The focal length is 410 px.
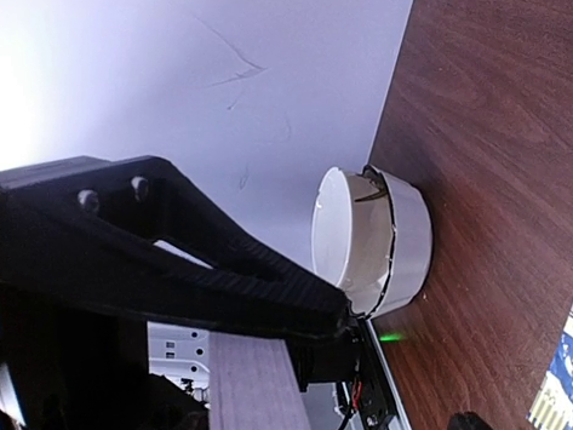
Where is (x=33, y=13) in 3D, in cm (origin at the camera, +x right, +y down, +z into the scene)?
(-31.6, -24.3, 40.0)

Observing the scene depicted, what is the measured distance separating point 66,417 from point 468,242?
0.896 feet

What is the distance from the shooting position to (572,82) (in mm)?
184

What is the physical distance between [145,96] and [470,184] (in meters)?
0.390

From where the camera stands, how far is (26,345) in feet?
0.291

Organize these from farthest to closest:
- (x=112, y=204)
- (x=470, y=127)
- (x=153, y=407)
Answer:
(x=470, y=127), (x=153, y=407), (x=112, y=204)

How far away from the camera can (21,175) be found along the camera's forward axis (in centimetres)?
9.1

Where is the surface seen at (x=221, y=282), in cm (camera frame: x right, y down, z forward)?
(-1.3, 1.3, 8.1)

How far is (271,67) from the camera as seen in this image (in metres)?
0.473

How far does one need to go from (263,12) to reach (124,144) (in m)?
0.245

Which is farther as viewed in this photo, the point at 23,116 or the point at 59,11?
the point at 23,116

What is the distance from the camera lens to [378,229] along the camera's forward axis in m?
0.320

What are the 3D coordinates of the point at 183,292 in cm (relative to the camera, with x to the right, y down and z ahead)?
(-2.0, 1.5, 7.9)

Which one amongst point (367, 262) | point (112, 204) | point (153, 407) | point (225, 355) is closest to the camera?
point (225, 355)

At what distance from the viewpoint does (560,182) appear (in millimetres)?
195

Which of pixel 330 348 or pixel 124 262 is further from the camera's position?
pixel 330 348

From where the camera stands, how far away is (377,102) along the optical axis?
1.632 feet

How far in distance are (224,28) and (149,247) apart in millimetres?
428

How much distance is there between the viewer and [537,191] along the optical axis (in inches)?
8.41

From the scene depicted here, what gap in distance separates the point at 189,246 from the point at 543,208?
200 mm

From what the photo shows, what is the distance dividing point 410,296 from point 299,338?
0.929 ft

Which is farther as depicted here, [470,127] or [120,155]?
[120,155]

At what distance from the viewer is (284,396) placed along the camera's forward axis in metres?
0.065
